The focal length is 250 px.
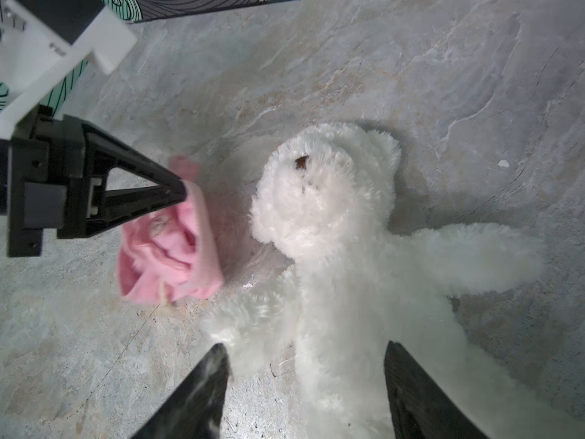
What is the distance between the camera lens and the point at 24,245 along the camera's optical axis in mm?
146

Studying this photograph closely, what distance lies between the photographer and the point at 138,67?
1.638 ft

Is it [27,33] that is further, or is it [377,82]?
[377,82]

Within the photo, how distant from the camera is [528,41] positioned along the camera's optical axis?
24.3 cm

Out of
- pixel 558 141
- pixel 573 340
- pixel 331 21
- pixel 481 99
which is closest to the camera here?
pixel 573 340

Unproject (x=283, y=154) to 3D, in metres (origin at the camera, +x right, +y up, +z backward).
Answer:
(-0.006, 0.048, -0.193)

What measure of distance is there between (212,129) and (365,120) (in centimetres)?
22.1

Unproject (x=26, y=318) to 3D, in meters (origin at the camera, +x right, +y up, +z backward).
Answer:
(-0.378, -0.132, -0.374)

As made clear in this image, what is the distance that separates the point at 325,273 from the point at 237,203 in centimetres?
17.7

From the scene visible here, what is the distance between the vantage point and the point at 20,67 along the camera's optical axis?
14.6 centimetres

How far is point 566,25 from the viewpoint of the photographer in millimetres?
235

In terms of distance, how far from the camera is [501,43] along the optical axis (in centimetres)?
25.3

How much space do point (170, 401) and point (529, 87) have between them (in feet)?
1.157

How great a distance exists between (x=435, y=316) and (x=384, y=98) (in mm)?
231

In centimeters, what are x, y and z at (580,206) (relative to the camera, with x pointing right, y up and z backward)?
(23.3, 1.0, -18.7)

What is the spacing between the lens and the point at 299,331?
163 mm

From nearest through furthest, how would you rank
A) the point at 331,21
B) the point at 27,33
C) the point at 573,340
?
the point at 27,33 < the point at 573,340 < the point at 331,21

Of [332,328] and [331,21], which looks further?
[331,21]

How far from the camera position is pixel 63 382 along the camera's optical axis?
0.314m

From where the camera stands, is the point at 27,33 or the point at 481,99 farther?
the point at 481,99

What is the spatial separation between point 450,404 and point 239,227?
0.845 feet

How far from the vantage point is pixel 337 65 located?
323 millimetres

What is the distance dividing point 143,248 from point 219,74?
299 millimetres
